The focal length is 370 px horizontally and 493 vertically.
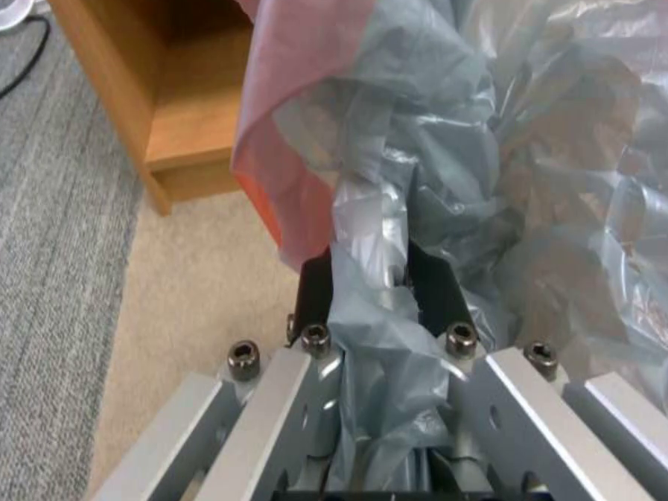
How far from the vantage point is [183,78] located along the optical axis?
0.480 meters

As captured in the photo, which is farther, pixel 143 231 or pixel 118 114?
pixel 143 231

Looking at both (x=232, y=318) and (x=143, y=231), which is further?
(x=143, y=231)

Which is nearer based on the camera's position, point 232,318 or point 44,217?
point 232,318

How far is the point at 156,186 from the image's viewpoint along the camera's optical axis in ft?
1.434

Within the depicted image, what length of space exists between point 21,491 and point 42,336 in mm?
125

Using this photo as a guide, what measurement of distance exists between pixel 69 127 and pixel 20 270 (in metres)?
0.207

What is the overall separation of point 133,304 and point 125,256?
60mm

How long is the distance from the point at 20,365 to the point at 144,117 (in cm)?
24.0

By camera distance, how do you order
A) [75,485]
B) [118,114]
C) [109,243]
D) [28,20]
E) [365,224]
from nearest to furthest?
[365,224] < [75,485] < [118,114] < [109,243] < [28,20]

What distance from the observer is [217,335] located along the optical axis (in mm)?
388

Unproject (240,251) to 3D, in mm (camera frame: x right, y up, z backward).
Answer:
(-112, -1, -435)

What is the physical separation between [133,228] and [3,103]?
0.364 metres

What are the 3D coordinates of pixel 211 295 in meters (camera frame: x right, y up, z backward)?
(-0.138, -0.038, -0.411)

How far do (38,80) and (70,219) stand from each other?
29.2cm

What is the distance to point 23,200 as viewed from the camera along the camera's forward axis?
19.61 inches

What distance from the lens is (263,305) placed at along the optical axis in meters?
0.401

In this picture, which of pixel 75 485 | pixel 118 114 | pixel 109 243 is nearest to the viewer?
pixel 75 485

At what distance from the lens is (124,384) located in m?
0.369

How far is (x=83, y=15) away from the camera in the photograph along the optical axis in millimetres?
325

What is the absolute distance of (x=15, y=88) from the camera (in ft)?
2.033

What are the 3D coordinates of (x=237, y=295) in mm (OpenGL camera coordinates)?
(-108, -38, -409)

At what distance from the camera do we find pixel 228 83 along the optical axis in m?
0.468
